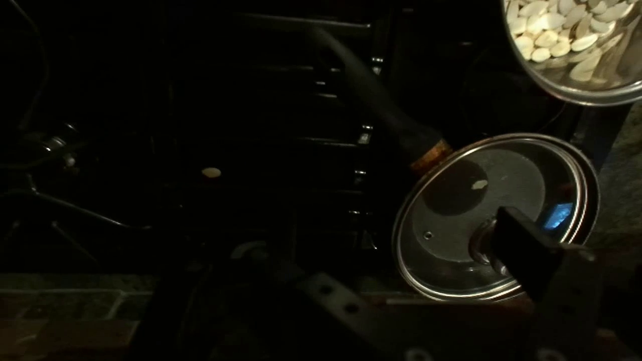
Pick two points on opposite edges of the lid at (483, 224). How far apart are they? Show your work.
Real size ~ 19.4 cm
Opposite edges: (407, 281), (573, 157)
Apparent size = sqrt((573 - 407)**2 + (281 - 157)**2) = 207 px
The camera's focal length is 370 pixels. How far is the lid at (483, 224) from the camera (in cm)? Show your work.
Distance from the camera = focal length * real size / apparent size = 370 * 19.4 / 207 = 34.7 cm
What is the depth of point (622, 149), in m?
0.450
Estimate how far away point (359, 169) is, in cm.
36.7
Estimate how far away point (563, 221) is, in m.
0.390
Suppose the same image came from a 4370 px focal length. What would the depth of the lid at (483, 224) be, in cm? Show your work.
Distance from the camera = focal length * real size / apparent size = 4370 * 19.4 / 207 = 409.6 cm
